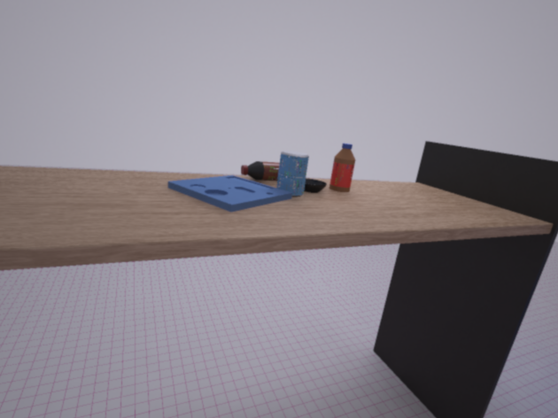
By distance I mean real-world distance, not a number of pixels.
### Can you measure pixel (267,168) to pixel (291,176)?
163 mm

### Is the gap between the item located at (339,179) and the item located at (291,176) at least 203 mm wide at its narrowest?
no

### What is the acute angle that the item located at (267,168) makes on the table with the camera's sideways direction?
23°

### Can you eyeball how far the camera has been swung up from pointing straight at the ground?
74°

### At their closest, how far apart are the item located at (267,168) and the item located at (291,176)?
90 mm

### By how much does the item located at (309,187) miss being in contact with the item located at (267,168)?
53 mm

